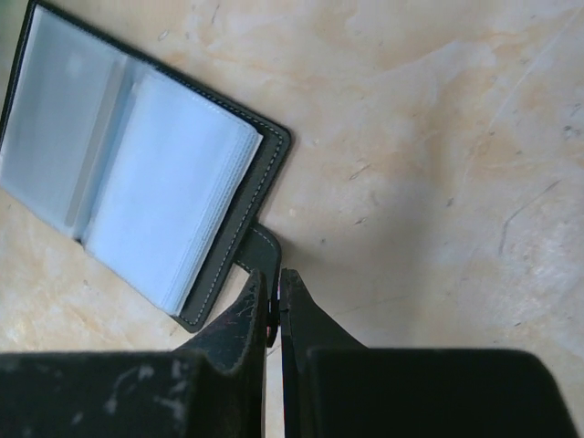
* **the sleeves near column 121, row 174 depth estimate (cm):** 18.3
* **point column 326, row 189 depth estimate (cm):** 15.9
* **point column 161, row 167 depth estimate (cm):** 17.5
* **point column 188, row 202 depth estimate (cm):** 17.2
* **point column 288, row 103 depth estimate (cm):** 16.0
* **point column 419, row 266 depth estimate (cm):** 15.0
